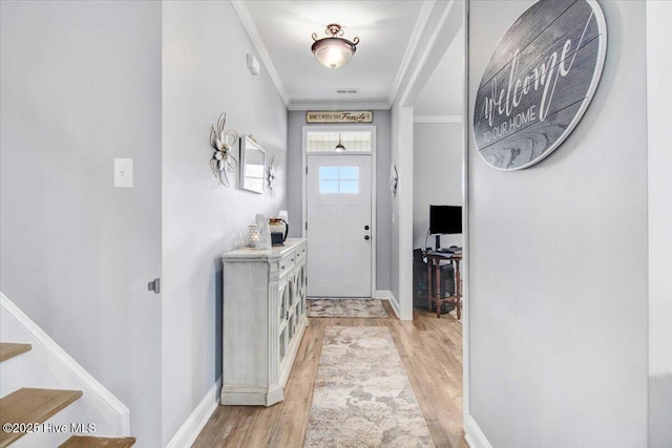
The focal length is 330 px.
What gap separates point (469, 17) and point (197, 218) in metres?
1.73

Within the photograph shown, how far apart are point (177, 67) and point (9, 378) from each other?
1468mm

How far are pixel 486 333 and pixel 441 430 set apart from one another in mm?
669

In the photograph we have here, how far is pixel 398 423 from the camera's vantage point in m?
1.83

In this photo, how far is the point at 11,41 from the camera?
1.46 meters

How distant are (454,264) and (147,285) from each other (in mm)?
3452

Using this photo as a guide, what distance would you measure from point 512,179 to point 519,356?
661 millimetres

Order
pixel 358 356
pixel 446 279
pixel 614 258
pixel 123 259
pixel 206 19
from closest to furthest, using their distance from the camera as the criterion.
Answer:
pixel 614 258
pixel 123 259
pixel 206 19
pixel 358 356
pixel 446 279

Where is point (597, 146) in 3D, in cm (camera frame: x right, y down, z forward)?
(67, -20, 85)

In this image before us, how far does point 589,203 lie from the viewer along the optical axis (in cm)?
88

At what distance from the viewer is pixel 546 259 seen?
1.07 metres

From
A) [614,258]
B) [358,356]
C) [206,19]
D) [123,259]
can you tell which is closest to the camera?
[614,258]

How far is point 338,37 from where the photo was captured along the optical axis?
2723 mm

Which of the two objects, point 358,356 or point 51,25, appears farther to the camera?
point 358,356

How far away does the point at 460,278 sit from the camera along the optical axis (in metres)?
3.97

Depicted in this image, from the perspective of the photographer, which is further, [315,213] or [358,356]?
[315,213]

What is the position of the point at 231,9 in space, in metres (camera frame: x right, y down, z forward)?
(-0.71, -1.45, 2.25)

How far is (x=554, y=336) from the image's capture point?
3.39 feet

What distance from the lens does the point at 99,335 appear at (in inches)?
57.0

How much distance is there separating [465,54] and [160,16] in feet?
4.73

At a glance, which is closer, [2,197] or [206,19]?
[2,197]

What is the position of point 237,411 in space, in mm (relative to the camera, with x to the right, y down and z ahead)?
(-571, 1094, 1937)

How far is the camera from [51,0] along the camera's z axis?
4.76 ft
